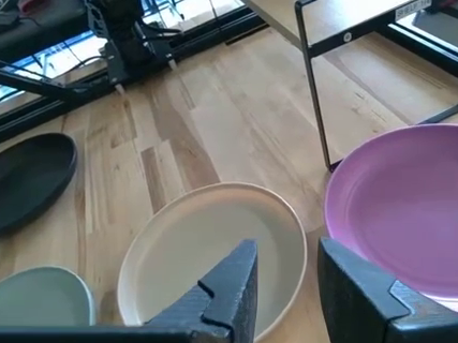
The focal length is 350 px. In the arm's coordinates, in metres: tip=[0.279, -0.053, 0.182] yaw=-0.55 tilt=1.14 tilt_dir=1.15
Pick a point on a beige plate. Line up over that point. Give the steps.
Beige plate: at (230, 212)
Going straight down, the gripper lands: below the picture
Offset right in the picture ≈ -0.091 m
Offset up in the picture ≈ 0.187 m
Picture right, in the arm's axes = (cos(yaw), sin(yaw)) = (cos(-0.55), sin(-0.55)) = (0.853, -0.523)
Picture up, in the arm's axes = (-sin(yaw), cos(yaw)) = (0.523, 0.853)
Move = offset right · picture right + offset up · picture up = -0.091 · (0.853, -0.523) + 0.187 · (0.523, 0.853) = (0.020, 0.207) m
Goal = tip + move = (0.279, -0.053) + (0.020, 0.207) = (0.299, 0.154) m
Length of the move = √(0.020² + 0.207²) = 0.208 m
Already lined up (within 0.02 m)? 0.208 ≥ 0.02, so no
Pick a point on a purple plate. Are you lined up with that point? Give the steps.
Purple plate: at (454, 207)
Going straight down, the gripper lands: below the picture
Offset right in the picture ≈ 0.123 m
Offset up in the picture ≈ 0.145 m
Picture right, in the arm's axes = (cos(yaw), sin(yaw)) = (cos(-0.55), sin(-0.55)) = (0.853, -0.523)
Picture up, in the arm's axes = (-sin(yaw), cos(yaw)) = (0.523, 0.853)
Move = offset right · picture right + offset up · picture up = 0.123 · (0.853, -0.523) + 0.145 · (0.523, 0.853) = (0.181, 0.059) m
Goal = tip + move = (0.279, -0.053) + (0.181, 0.059) = (0.460, 0.006) m
Length of the move = √(0.181² + 0.059²) = 0.190 m
Lined up (within 0.02 m)? 0.190 ≥ 0.02, so no
